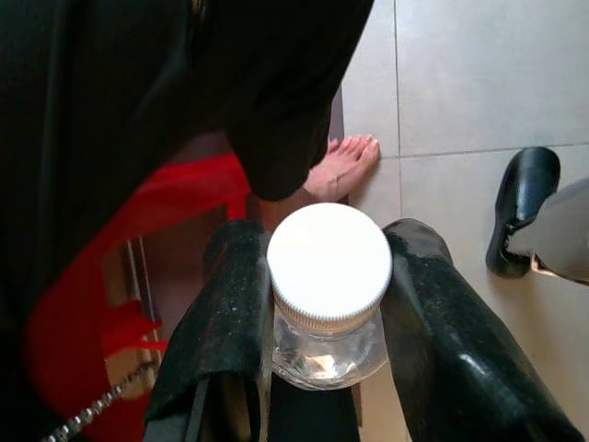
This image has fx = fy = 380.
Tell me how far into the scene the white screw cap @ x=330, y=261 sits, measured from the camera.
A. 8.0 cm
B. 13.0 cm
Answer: A.
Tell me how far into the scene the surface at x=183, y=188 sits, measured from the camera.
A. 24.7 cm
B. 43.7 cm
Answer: B.
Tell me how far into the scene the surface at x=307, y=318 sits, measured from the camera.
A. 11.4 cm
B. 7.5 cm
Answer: B.
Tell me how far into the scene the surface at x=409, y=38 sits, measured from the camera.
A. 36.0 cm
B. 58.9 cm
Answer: B.
